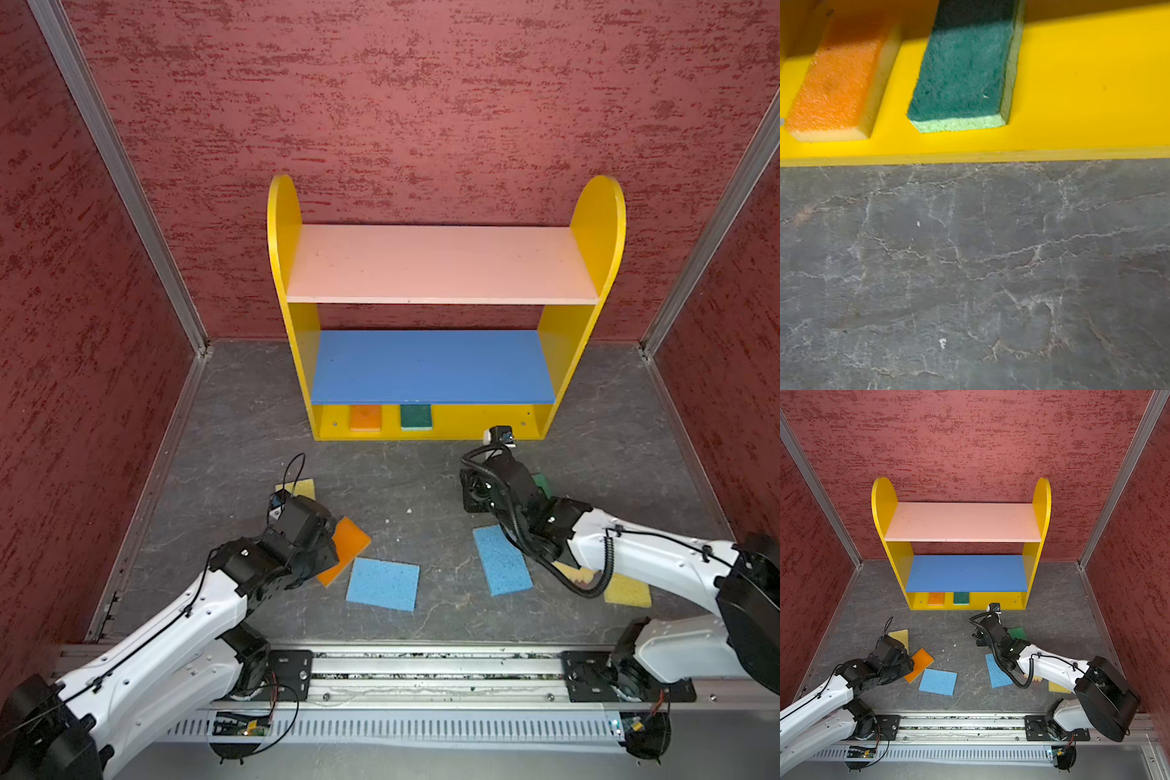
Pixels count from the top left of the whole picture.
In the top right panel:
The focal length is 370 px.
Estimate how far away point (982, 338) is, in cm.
21.3
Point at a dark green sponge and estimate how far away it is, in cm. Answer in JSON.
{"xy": [965, 60], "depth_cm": 26.5}
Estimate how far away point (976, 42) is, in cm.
26.7
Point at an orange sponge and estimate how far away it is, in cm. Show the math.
Position in the image: (840, 83)
Endpoints: (823, 141), (865, 15)
Size in pixels = √((865 − 823)² + (141 − 15)²) = 133 px
Physical size ≈ 11.2 cm
Distance from the camera = focal length × physical size ÷ size in pixels = 370 × 11.2 ÷ 133 = 31.2 cm
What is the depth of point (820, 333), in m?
0.245
